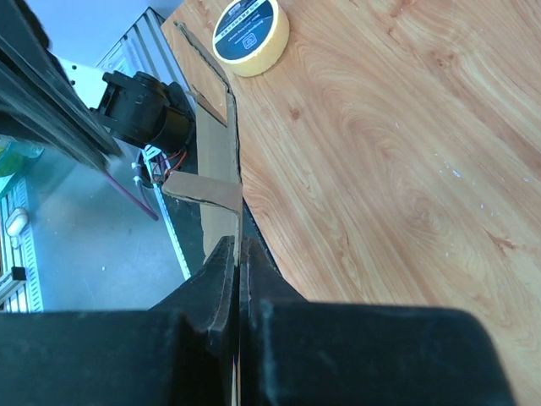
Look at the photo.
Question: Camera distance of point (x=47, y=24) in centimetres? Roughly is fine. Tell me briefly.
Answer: 61 cm.

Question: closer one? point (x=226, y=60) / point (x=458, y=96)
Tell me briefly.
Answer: Going with point (x=458, y=96).

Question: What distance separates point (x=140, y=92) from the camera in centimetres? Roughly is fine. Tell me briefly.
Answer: Looks like 43 cm.

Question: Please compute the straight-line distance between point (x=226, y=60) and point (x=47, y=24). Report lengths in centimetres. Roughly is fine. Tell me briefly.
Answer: Somewhere around 38 cm.

